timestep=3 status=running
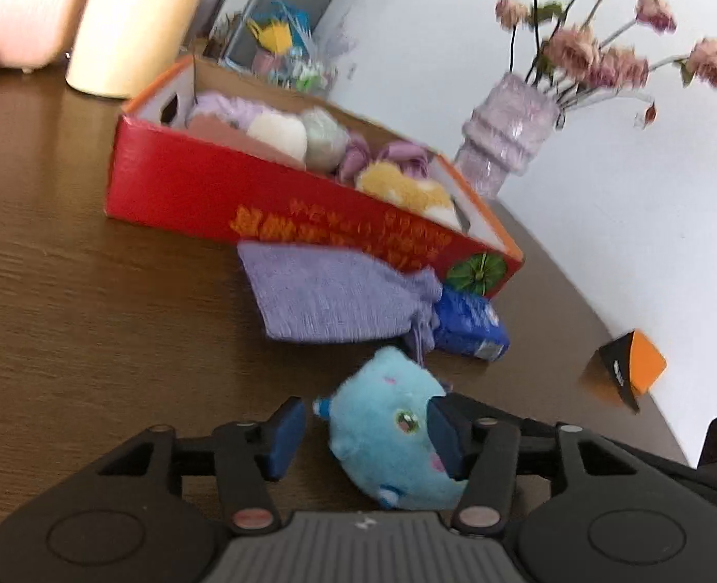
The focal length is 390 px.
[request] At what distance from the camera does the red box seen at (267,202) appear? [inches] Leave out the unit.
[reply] 9.0
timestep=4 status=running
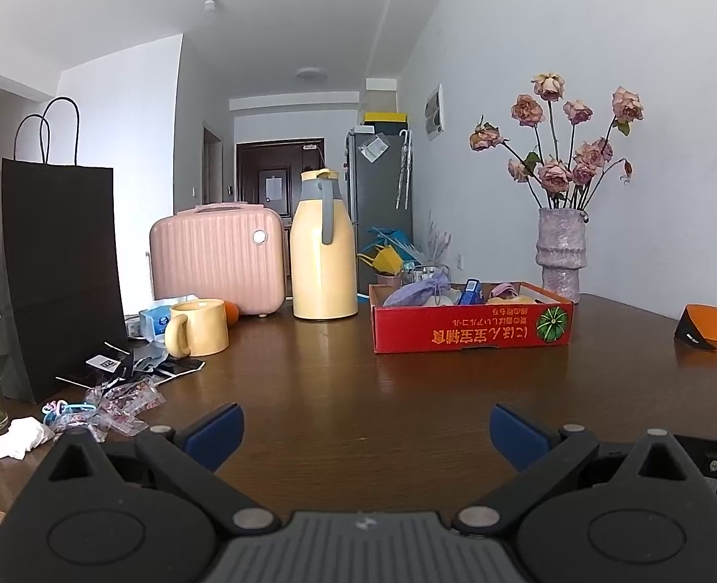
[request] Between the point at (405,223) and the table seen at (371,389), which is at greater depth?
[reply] point at (405,223)
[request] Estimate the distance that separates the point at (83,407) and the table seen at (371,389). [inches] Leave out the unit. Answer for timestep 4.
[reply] 13.6
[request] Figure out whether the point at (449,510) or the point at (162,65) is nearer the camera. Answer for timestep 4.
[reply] point at (449,510)
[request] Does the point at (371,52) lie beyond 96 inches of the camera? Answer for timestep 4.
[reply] Yes.
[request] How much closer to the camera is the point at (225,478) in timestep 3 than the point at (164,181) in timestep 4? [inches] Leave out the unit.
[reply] 102.6
